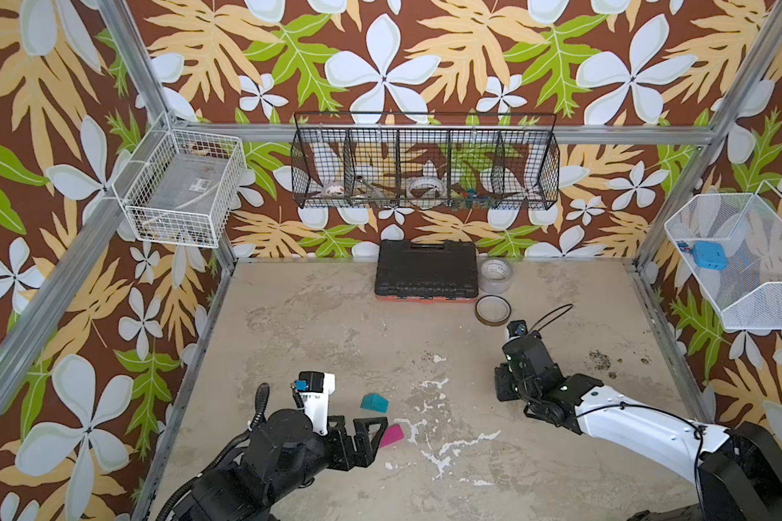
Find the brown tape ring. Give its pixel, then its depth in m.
(491, 310), 1.106 m
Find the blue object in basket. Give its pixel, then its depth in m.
(708, 255), 0.877 m
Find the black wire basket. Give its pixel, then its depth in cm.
(350, 161), 98.8 cm
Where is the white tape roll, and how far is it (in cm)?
(423, 187), 100.7 cm
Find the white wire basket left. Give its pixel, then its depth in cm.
(180, 187), 87.1 cm
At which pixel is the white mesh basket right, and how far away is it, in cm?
(761, 266), 82.8 cm
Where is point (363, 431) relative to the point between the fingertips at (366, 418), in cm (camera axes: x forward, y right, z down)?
-9.8, 0.6, -0.8
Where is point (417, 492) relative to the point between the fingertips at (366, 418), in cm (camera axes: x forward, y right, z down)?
12.4, 8.5, 17.6
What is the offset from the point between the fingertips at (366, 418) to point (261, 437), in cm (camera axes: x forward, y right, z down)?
-21.3, -9.9, -3.5
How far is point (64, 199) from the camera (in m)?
0.670
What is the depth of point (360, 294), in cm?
115.9
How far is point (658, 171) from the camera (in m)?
1.045
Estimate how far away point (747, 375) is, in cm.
86.3
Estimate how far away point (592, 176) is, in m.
1.057
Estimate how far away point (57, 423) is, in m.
0.654
